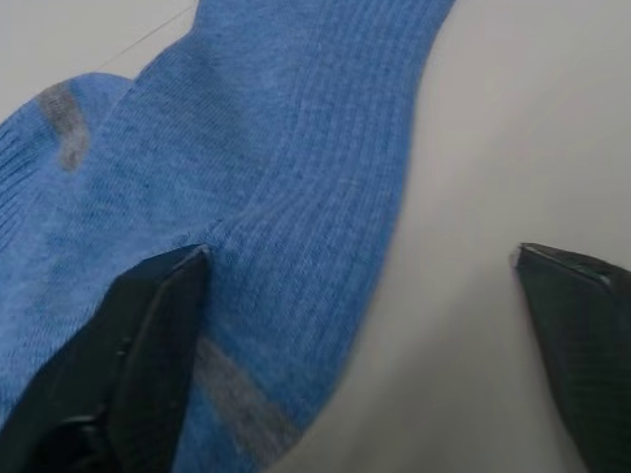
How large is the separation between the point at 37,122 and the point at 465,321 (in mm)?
132

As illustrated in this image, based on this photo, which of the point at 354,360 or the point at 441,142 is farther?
the point at 441,142

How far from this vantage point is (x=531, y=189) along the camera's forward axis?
4.38 inches

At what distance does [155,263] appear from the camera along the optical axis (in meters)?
0.087

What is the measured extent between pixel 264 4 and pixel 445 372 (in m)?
0.127

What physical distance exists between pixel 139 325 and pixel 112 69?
5.36 inches

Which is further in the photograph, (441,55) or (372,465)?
(441,55)

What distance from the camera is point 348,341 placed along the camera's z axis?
0.098m

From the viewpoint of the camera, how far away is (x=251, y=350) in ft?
0.313

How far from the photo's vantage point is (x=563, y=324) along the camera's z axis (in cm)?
8.3

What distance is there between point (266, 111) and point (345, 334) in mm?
65

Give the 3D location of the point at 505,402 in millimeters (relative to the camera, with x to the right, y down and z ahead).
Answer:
(33, 29, 91)

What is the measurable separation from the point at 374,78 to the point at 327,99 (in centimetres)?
1.4

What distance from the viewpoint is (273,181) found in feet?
0.390

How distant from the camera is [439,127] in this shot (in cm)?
12.4

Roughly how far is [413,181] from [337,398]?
0.051 meters

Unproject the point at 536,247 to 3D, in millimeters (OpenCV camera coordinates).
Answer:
(43, 2, 99)

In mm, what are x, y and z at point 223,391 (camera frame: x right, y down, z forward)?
(-17, 28, 93)

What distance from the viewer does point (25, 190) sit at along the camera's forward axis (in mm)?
140

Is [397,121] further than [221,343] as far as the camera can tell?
Yes

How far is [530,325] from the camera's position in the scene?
0.097 metres
